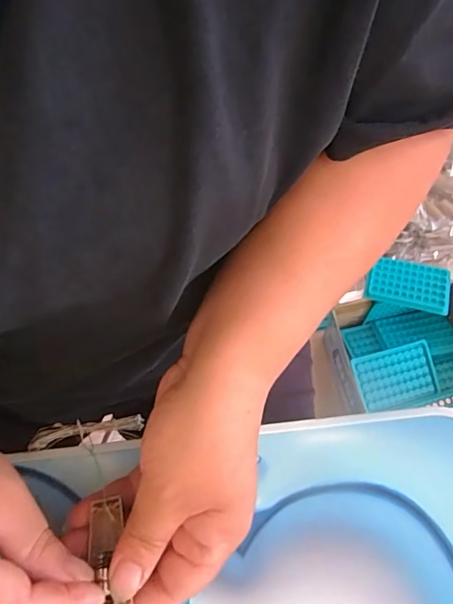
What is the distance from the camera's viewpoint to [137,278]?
0.226 metres

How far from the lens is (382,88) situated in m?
0.205

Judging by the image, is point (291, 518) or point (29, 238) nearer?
point (29, 238)

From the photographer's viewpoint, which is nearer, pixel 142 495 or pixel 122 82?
pixel 122 82

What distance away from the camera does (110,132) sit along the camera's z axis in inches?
6.92

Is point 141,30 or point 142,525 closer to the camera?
point 141,30

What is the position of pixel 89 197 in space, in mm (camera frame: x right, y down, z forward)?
(-55, -43, 189)

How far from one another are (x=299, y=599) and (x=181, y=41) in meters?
0.266

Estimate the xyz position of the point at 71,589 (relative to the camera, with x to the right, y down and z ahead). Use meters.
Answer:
(-0.066, 0.122, 0.203)

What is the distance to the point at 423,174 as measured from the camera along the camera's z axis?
0.273 meters

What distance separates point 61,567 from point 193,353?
11.1cm

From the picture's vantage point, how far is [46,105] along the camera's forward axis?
163mm

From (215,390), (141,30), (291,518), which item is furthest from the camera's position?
(291,518)

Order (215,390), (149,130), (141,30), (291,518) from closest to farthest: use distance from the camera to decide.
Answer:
(141,30)
(149,130)
(215,390)
(291,518)

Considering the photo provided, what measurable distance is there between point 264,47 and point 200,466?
0.173 m

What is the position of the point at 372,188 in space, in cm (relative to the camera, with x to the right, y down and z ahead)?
(8.3, -6.4, 25.6)

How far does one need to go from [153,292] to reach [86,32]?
0.389 feet

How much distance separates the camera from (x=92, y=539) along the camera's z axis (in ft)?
0.778

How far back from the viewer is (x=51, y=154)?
0.573 feet

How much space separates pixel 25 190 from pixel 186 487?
14.1 cm

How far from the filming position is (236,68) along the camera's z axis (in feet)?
0.551

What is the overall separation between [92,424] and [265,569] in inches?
5.24

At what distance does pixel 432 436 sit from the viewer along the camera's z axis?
28.0cm
